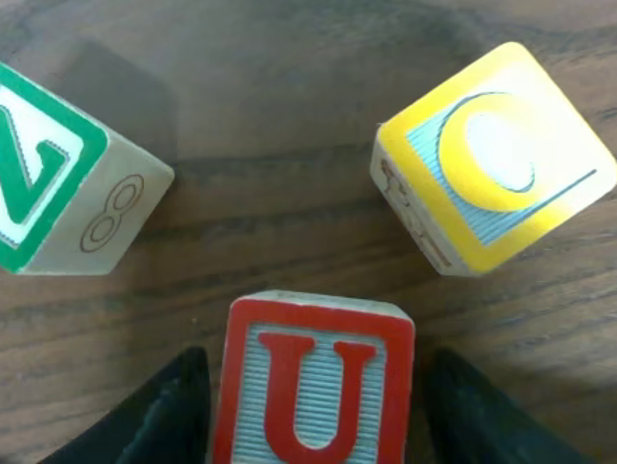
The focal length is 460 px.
Of the block located at (42, 186) or the cube located at (318, 350), which would a right-moving sweep hit last?
=> the cube
If I rotate the picture 90 degrees clockwise, is the gripper above or below the block located at (42, 186)?
=> below
Once the picture is rotated 180 degrees, which would have the larger top-origin y pixel value, the block located at (42, 186) or the cube located at (318, 350)?
=> the block
